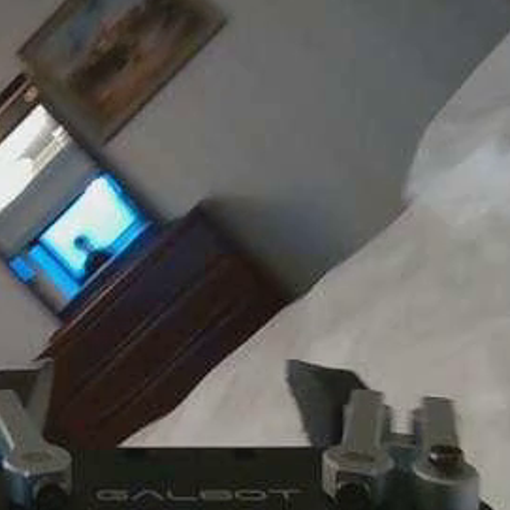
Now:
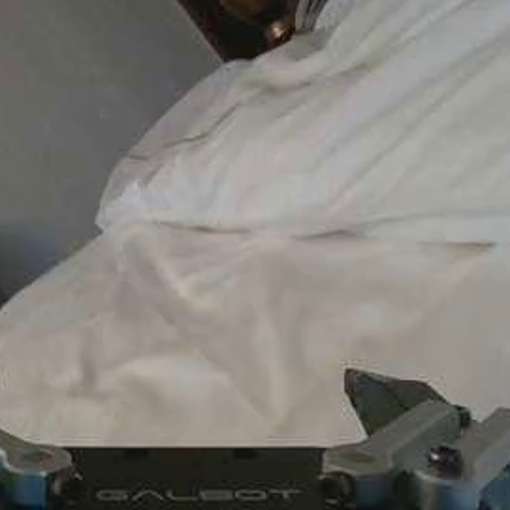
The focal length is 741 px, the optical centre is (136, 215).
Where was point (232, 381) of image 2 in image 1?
out of view
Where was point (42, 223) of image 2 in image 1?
[310, 193]
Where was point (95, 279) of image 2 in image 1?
[460, 265]
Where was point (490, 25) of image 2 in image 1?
out of view
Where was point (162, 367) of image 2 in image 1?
out of view
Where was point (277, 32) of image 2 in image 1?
out of view
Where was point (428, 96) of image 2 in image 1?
out of view
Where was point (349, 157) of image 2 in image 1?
out of view
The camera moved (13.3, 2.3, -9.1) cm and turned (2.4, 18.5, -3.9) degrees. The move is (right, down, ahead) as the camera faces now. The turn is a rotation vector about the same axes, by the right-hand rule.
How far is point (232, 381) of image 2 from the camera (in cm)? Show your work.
Match in image 1: out of view, so can't triangulate
Depth by eye: about 49.4 cm
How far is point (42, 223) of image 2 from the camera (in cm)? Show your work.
Match in image 1: (310, 193)
Lens distortion: small
Corrected for the turn = (310, 193) rotated by (-2.4, -18.5, 3.9) degrees = (68, 228)
Disparity in x = 68 - 42 = 26 px
Pixels from centre = 68 - 136 = -68 px
Depth = (focal length * move right - pixels from centre * move ahead) / disparity = (741 * 13.3 - (-68) * (-9.1)) / 26 = (9855.3 - 618.8) / 26 = 9236.5 / 26 = 355.2 cm
